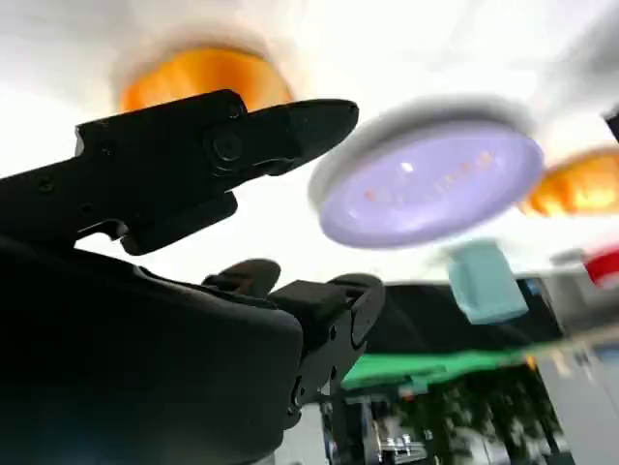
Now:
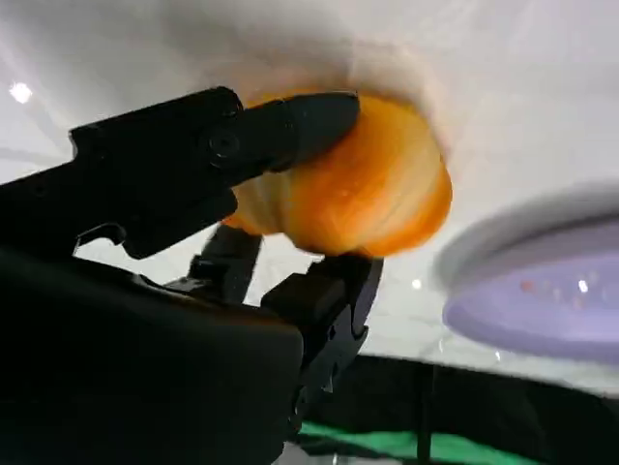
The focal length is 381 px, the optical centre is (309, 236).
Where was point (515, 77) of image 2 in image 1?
[326, 58]
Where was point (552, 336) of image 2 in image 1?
[393, 231]
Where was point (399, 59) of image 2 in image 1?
[262, 52]
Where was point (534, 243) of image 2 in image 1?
[361, 159]
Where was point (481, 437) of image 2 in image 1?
[372, 344]
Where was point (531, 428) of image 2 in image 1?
[405, 327]
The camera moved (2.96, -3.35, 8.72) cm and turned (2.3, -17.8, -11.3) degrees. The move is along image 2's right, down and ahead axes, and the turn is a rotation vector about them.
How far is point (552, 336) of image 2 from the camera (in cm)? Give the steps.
Match in image 1: (393, 231)
Lens distortion: small
Corrected for the turn = (393, 231) rotated by (-2.3, 17.8, 11.3) degrees = (528, 278)
Parallax in y = 278 - 336 = -58 px
Pixels from centre = 278 - 236 = 42 px
Depth = (focal length * move down - pixels from centre * move ahead) / parallax = (381 * (-3.35) - 42 * 8.72) / (-58) = (-1276.35 - 366.24) / (-58) = -1642.59 / (-58) = 28.3 cm
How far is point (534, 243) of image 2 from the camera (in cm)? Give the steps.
Match in image 1: (361, 159)
Lens distortion: small
Corrected for the turn = (361, 159) rotated by (-2.3, 17.8, 11.3) degrees = (504, 193)
Parallax in y = 193 - 243 = -50 px
Pixels from centre = 193 - 236 = -43 px
Depth = (focal length * move down - pixels from centre * move ahead) / parallax = (381 * (-3.35) - (-43) * 8.72) / (-50) = (-1276.35 - (-374.96)) / (-50) = -901.39 / (-50) = 18.0 cm
